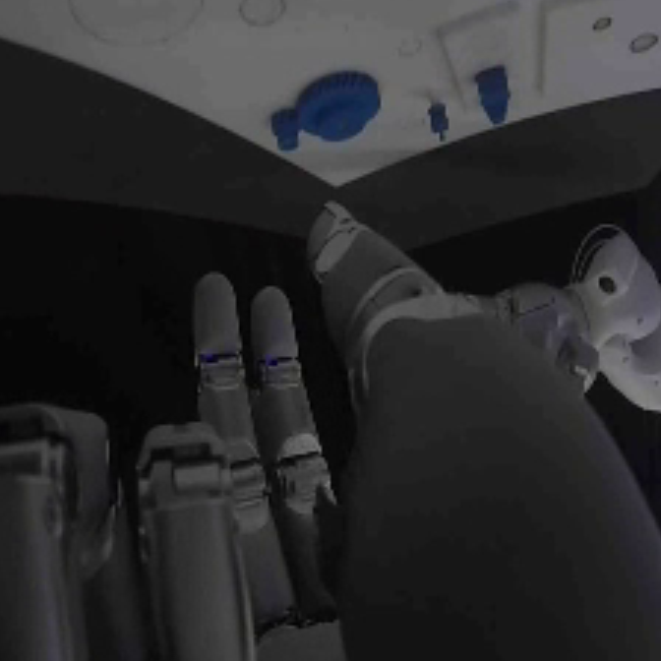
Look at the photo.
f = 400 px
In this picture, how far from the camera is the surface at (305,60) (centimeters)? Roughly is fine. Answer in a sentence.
From the viewpoint of this photo, the surface at (305,60) is 23cm away.

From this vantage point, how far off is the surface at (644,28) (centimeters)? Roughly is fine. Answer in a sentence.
The camera is separated from the surface at (644,28) by 19cm.

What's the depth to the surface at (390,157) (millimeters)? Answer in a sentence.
The surface at (390,157) lies at roughly 390mm from the camera.

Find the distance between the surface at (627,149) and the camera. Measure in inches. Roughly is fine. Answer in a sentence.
In camera coordinates, the surface at (627,149) has a depth of 17in.

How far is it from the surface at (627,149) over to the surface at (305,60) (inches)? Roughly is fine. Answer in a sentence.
The estimated distance from the surface at (305,60) to the surface at (627,149) is 19in.

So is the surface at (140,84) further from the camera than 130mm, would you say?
Yes.

